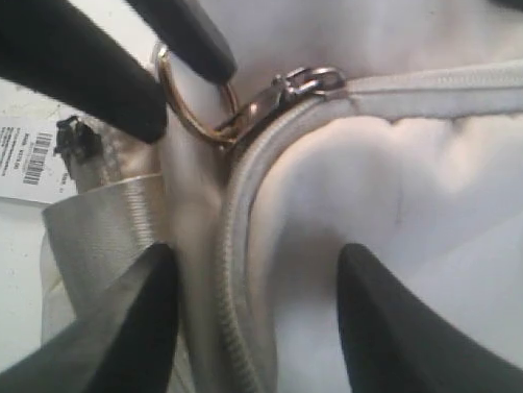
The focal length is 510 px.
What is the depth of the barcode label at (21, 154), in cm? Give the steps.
Real span ~ 4.9 cm
Opposite edges: (16, 198), (26, 116)
Apparent span = sqrt((26 - 16)**2 + (198 - 116)**2) = 83 px
Distance = focal length * real span / apparent span = 510 * 4.9 / 83 = 30.1 cm
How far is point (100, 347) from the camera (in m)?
0.076
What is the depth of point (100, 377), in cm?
6.8
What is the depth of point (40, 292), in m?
0.269
